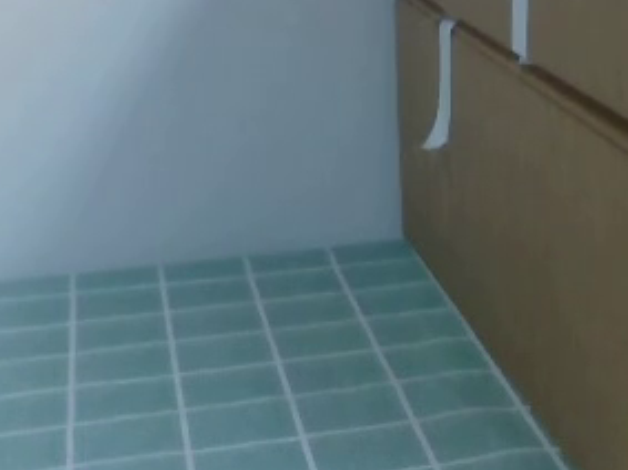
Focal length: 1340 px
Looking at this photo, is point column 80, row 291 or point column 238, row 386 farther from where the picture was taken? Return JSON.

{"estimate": "point column 80, row 291"}

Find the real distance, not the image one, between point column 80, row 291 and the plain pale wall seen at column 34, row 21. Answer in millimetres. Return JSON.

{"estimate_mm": 135}

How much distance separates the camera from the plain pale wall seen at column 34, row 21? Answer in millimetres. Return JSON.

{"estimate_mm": 677}

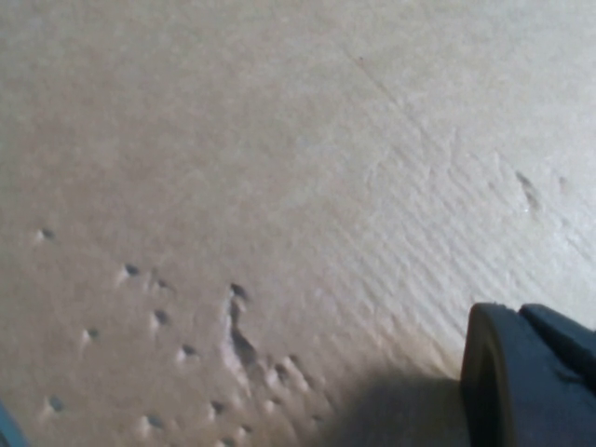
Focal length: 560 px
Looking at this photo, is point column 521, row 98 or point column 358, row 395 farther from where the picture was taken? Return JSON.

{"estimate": "point column 521, row 98"}

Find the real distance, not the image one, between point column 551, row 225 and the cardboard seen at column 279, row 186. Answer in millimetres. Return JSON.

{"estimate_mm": 76}

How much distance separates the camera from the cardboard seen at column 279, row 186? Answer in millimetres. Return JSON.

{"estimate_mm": 133}

